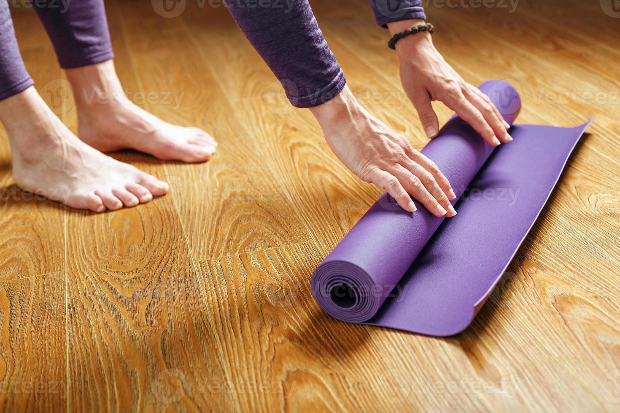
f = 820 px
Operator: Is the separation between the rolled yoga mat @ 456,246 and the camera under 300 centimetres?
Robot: Yep.
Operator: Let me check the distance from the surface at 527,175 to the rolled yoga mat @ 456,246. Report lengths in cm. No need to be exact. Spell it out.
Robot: Twenty-eight centimetres.
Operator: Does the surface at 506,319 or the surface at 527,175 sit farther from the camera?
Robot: The surface at 527,175.
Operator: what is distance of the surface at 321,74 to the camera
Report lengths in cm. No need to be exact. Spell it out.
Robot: One hundred forty-three centimetres.
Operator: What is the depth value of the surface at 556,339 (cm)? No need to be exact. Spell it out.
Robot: One hundred twenty-eight centimetres.
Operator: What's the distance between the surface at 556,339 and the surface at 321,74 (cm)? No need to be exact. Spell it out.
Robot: Fifty-nine centimetres.
